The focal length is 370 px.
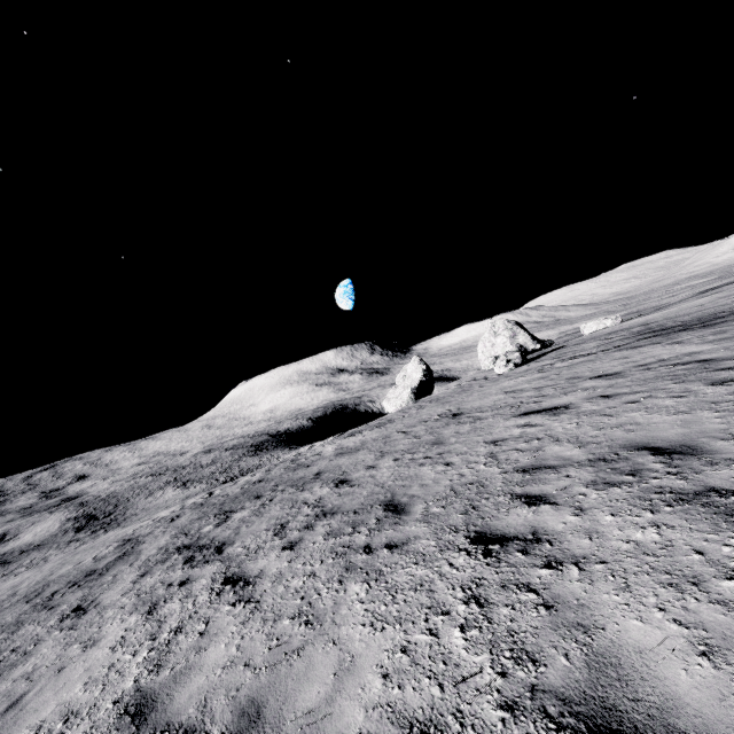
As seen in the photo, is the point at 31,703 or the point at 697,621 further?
the point at 31,703

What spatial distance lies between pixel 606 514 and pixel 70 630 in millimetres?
8664

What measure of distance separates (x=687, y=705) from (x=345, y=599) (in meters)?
3.08

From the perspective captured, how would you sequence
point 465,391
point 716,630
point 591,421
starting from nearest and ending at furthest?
point 716,630 < point 591,421 < point 465,391

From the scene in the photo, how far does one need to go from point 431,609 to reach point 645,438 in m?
4.31

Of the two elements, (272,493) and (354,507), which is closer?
(354,507)

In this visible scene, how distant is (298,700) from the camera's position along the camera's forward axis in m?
3.10

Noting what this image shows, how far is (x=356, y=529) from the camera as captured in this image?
609 centimetres

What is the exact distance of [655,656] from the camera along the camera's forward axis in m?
2.43

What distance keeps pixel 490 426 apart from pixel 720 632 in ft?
24.9

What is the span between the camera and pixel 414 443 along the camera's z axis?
37.3ft

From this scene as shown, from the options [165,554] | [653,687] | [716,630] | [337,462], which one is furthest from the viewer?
[337,462]

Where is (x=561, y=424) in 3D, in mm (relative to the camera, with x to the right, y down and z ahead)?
(4053, 1208, 7652)

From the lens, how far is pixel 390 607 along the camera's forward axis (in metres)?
3.84

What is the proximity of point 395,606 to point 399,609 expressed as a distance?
9cm

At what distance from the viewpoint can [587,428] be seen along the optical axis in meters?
6.90

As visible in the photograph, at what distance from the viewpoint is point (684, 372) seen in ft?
27.2

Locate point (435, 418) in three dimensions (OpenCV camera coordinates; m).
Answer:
(2.80, 2.09, 15.04)

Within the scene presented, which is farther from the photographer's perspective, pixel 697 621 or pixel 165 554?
pixel 165 554

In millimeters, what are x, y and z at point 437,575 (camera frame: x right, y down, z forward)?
(782, 2309, 4070)

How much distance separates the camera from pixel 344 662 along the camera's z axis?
131 inches

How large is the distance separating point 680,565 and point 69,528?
97.7m

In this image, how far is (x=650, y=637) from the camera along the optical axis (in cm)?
256
